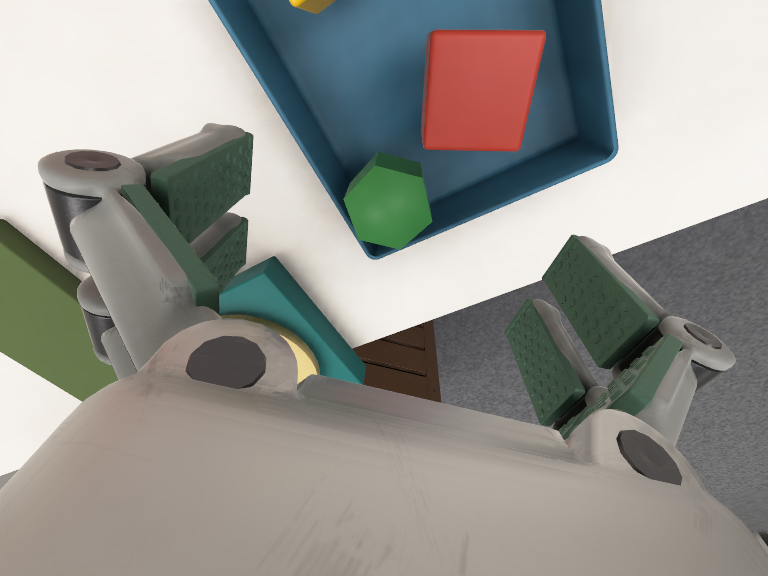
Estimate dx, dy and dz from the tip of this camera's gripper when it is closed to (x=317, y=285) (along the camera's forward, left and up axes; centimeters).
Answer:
(14.8, 6.0, -1.3)

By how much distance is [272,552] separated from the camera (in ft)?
0.08

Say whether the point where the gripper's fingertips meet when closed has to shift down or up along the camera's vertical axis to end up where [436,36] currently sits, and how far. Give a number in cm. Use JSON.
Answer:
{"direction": "up", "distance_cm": 7.3}

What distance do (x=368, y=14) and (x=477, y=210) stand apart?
0.11 m

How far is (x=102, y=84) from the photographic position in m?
0.20

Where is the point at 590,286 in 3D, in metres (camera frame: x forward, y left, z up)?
(0.106, -0.065, 0.000)

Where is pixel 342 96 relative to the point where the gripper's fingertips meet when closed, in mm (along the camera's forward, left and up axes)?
(65, 30, 95)

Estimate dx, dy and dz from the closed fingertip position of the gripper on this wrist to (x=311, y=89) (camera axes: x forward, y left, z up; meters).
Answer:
(0.064, 0.047, 0.098)

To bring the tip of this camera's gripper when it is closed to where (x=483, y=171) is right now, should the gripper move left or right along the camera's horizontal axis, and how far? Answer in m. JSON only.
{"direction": "right", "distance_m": 0.057}

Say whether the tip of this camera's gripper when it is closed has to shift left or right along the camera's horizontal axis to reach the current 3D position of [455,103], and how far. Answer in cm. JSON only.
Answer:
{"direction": "right", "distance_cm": 2.1}

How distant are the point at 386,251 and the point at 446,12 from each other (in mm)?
125

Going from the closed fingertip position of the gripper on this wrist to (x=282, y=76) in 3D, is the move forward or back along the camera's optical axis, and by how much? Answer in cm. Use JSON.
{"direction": "forward", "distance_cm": 4.8}

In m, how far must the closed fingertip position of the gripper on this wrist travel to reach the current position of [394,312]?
0.17

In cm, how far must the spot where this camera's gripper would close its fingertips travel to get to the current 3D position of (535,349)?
6.2

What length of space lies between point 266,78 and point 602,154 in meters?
0.17

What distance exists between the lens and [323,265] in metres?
0.27

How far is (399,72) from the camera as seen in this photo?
185 millimetres

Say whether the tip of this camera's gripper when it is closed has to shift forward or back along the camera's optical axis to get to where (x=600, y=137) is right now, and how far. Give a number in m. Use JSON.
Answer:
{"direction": "forward", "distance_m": 0.043}

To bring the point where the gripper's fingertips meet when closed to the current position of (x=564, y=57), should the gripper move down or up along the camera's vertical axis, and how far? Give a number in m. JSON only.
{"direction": "up", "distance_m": 0.105}

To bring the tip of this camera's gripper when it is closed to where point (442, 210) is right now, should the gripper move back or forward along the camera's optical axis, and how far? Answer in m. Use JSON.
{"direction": "forward", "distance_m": 0.082}
